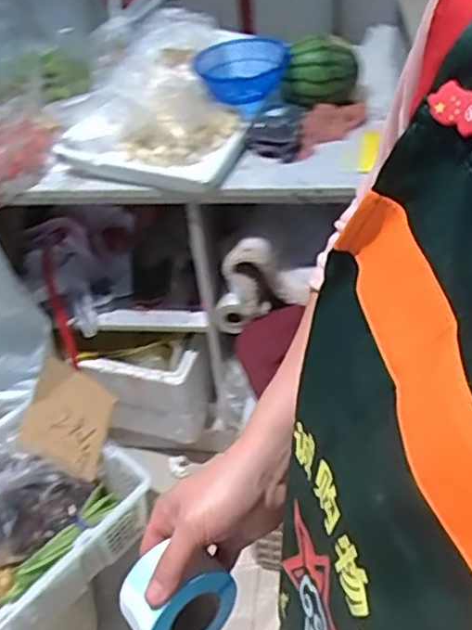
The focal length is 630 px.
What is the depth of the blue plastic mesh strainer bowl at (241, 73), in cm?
117.1
